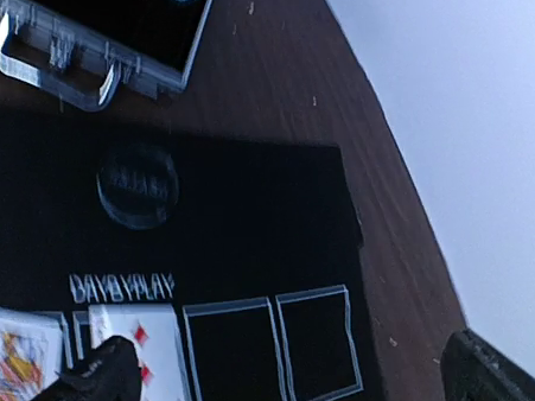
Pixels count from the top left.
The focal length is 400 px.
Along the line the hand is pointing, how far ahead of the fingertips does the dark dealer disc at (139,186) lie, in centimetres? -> 18.1 cm in the pointing direction.
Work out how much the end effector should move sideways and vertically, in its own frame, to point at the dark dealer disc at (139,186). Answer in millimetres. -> To center the dark dealer disc at (139,186) on the tool axis, the gripper moves 107 mm left and 50 mm down.
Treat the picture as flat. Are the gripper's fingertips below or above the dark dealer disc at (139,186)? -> In the picture, the gripper's fingertips are below the dark dealer disc at (139,186).
